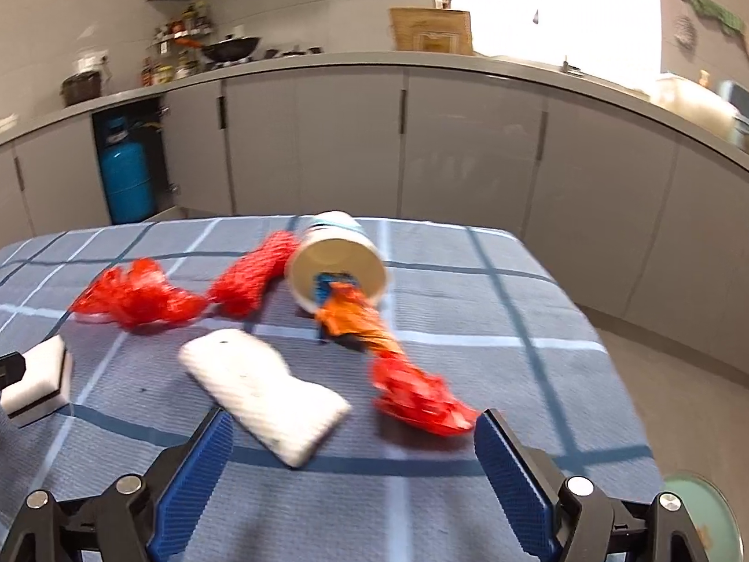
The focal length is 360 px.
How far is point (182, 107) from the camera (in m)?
1.349
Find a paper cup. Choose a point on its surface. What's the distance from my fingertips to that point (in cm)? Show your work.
Where the fingertips would meet: pixel (354, 418), depth: about 12.9 cm
Paper cup: pixel (333, 246), depth: about 24.3 cm
Forward = object depth - fingertip depth = 24.3 - 12.9 = 11.4 cm
Right of the fingertips: about -1.4 cm
Down from the fingertips: about -8.7 cm
Total distance = sqrt(forward^2 + right^2 + down^2) = sqrt(11.4^2 + (-1.4)^2 + (-8.7)^2) = 14.4 cm
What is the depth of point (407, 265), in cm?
33.4
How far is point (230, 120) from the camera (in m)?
1.287
